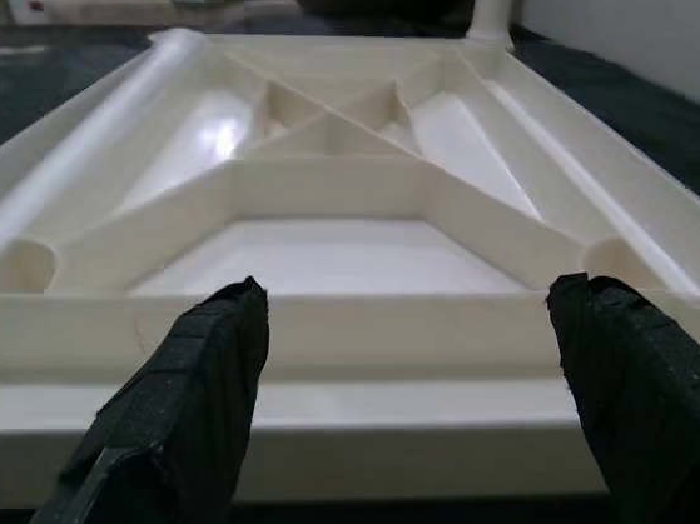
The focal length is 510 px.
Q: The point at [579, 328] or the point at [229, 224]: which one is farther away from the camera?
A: the point at [229, 224]
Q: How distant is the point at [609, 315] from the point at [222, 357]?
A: 2.4 inches
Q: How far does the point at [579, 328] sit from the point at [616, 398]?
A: 0.5 inches
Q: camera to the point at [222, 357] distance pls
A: 3.0 inches
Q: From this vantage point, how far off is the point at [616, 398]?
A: 3.1 inches
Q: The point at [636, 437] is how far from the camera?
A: 2.9 inches
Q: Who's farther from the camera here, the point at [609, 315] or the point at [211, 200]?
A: the point at [211, 200]
